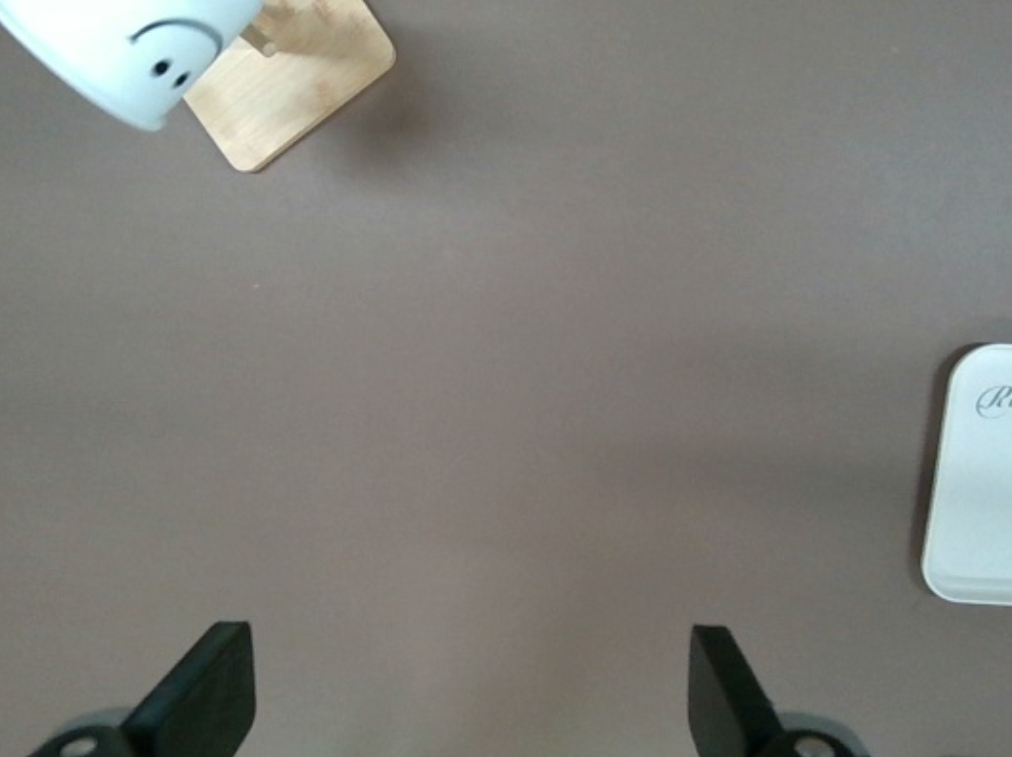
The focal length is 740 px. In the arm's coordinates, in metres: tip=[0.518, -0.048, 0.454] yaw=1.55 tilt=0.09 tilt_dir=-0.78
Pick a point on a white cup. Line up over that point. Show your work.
White cup: at (132, 12)
Going straight down, the gripper lands at: (543, 372)
Error right in the picture: about -0.151 m
Error up in the picture: about 0.191 m
Picture right, in the arm's axes = (cos(yaw), sin(yaw)) = (cos(1.55), sin(1.55)) = (0.021, 1.000)
Picture up, in the arm's axes = (-sin(yaw), cos(yaw)) = (-1.000, 0.021)
Move = error right * picture right + error up * picture up = -0.151 * (0.021, 1.000) + 0.191 * (-1.000, 0.021) = (-0.194, -0.147) m
New position = tip + move = (0.518, -0.048) + (-0.194, -0.147) = (0.324, -0.195) m
Length of the move = sqrt((-0.194)^2 + (-0.147)^2) = 0.243 m
Lined up before moving (within 0.02 m)? 0.243 >= 0.02, so no
